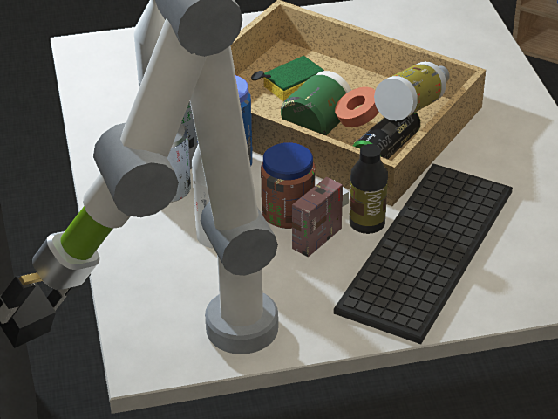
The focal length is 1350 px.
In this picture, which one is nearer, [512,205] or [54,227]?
[512,205]

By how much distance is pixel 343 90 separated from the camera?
2133 mm

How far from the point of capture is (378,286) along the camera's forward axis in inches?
73.63

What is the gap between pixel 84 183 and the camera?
6.811 feet

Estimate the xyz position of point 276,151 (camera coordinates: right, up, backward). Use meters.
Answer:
(-0.003, 0.084, -1.958)

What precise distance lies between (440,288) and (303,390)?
1142 mm

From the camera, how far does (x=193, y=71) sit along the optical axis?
1481mm

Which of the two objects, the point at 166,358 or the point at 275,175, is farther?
the point at 275,175

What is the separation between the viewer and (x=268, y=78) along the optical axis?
2.236m

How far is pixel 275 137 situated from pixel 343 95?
13.3cm

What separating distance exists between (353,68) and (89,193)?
0.871 metres

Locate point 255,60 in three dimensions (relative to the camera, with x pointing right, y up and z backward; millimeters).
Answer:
(-40, 256, -2324)

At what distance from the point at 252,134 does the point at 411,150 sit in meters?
0.261

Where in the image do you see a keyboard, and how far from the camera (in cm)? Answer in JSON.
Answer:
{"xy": [424, 253], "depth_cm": 192.2}

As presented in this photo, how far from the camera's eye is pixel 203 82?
1.522 meters

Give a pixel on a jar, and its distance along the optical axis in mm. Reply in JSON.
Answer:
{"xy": [284, 181], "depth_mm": 1931}

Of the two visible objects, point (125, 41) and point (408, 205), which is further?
point (125, 41)

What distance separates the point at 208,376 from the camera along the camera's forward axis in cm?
176.7

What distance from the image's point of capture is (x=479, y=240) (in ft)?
6.393
